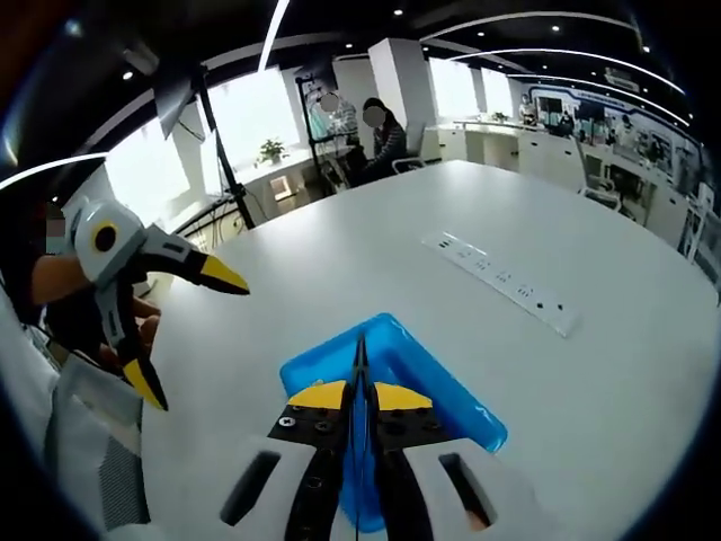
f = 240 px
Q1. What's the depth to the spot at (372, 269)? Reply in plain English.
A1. Seen from the camera, the spot at (372, 269) lies at a depth of 38.3 cm.

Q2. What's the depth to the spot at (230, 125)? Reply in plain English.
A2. Seen from the camera, the spot at (230, 125) lies at a depth of 295.1 cm.

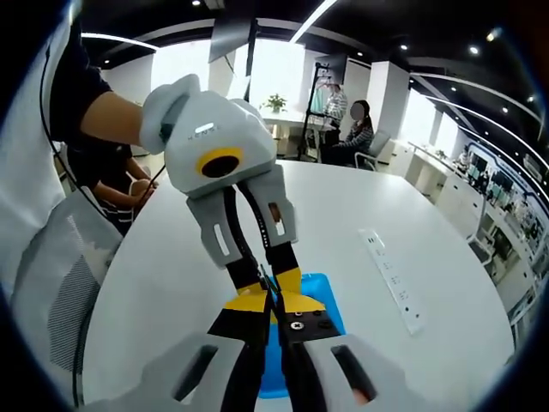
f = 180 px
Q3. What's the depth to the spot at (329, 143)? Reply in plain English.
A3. Seen from the camera, the spot at (329, 143) lies at a depth of 221.9 cm.

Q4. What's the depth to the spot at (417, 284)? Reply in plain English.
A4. Seen from the camera, the spot at (417, 284) lies at a depth of 29.3 cm.

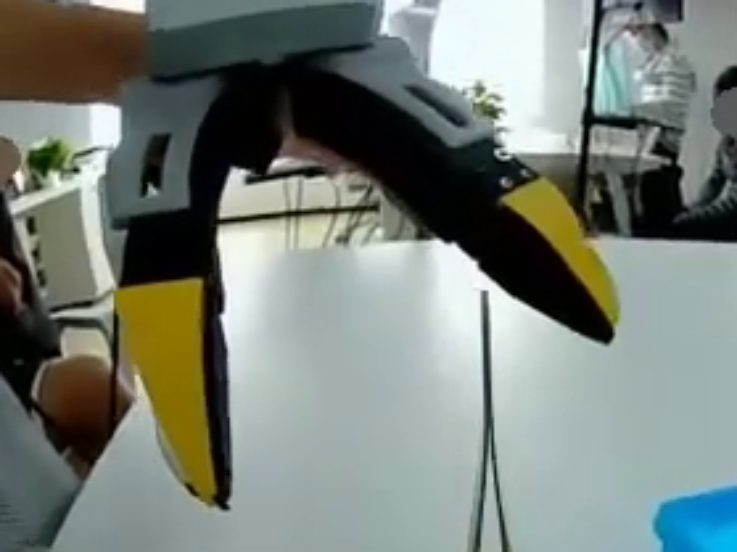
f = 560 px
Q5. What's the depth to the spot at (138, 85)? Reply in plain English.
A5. Seen from the camera, the spot at (138, 85) lies at a depth of 16.1 cm.

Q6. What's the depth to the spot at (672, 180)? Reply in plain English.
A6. Seen from the camera, the spot at (672, 180) lies at a depth of 223.9 cm.

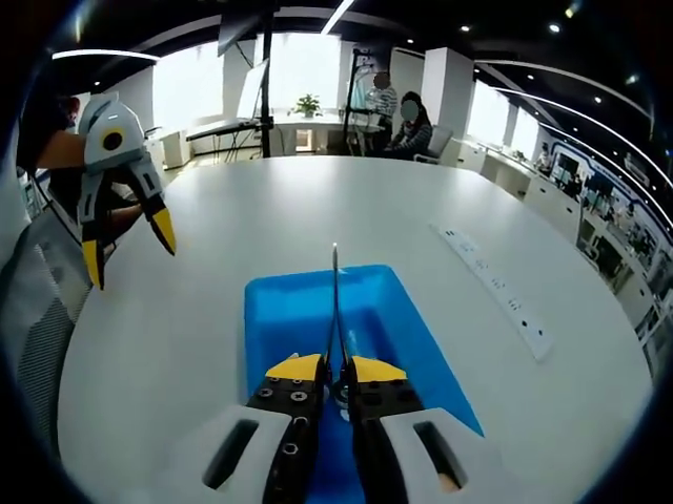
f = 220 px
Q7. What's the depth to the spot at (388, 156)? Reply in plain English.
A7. Seen from the camera, the spot at (388, 156) lies at a depth of 191.3 cm.

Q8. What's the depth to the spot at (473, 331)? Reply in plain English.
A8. Seen from the camera, the spot at (473, 331) lies at a depth of 19.6 cm.

